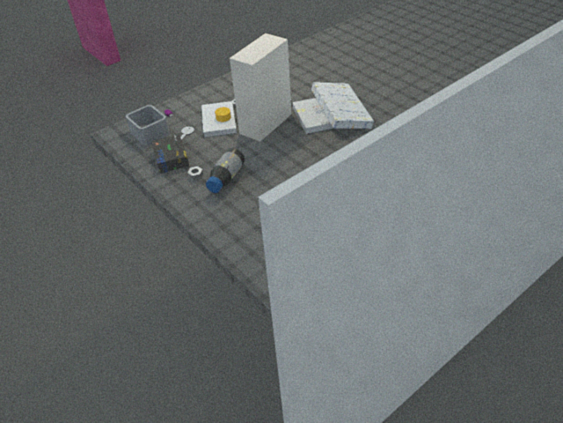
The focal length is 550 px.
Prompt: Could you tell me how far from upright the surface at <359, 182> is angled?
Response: 0°

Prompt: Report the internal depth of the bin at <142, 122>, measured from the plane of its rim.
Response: 1.6 inches

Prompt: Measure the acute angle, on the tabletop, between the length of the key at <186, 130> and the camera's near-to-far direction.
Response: 25°

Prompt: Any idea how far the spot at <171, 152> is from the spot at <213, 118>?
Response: 6.1 inches

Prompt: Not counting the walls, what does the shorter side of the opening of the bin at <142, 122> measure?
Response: 2.3 inches

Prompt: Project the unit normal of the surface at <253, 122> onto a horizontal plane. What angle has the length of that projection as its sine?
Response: 90°

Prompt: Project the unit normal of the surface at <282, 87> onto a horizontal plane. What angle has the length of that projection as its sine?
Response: 90°

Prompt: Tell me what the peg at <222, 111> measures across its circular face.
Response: 1.4 inches

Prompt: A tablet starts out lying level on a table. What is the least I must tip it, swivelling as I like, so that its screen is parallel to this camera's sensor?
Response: 47°

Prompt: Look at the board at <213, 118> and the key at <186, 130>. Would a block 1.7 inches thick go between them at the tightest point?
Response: no

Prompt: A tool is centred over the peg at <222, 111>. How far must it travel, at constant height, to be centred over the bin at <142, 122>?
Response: 6.6 inches

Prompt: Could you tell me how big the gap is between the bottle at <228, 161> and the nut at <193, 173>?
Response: 1.1 inches

